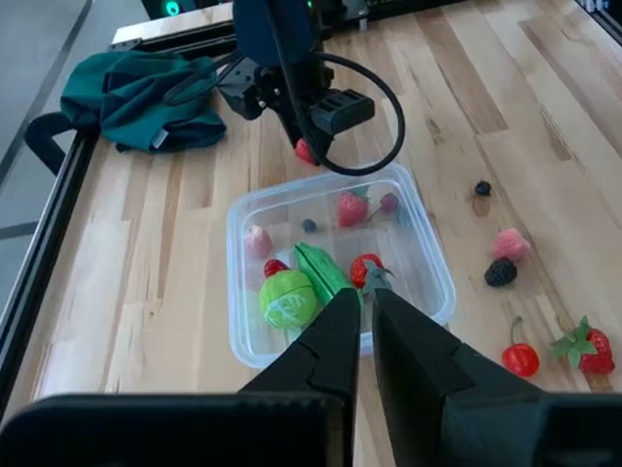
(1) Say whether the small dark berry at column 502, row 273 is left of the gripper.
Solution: No
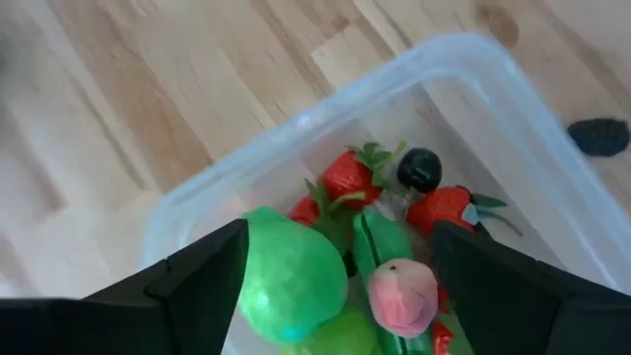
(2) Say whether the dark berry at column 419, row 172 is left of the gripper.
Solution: No
